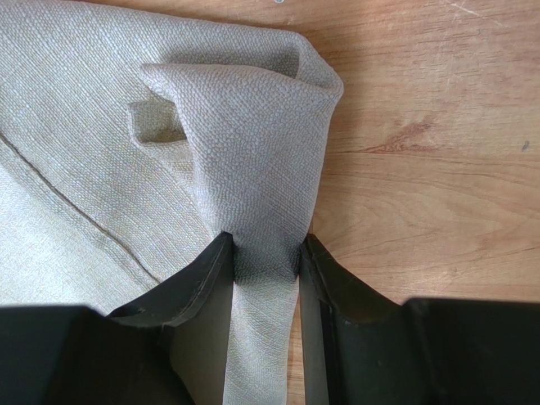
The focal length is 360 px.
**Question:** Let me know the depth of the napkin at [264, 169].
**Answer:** Around 12 centimeters.

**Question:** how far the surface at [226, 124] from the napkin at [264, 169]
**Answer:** Somewhere around 2 centimeters.

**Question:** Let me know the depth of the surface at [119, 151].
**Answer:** Maybe 14 centimeters.

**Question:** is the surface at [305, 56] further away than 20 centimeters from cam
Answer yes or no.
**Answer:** no

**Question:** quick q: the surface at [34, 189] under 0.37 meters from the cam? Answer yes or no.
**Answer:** yes

